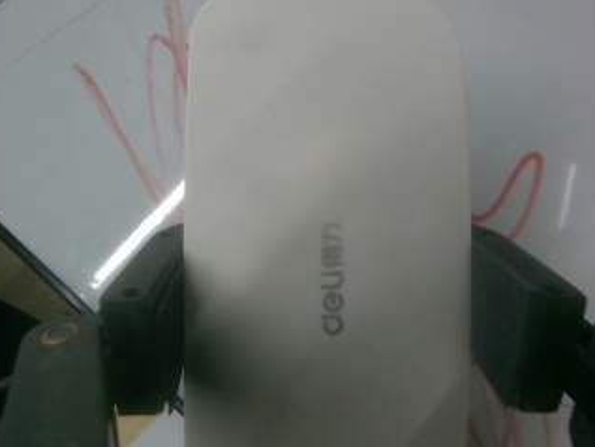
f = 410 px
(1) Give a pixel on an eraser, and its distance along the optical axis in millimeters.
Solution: (327,215), 84 millimetres
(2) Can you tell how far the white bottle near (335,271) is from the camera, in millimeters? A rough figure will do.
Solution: not visible
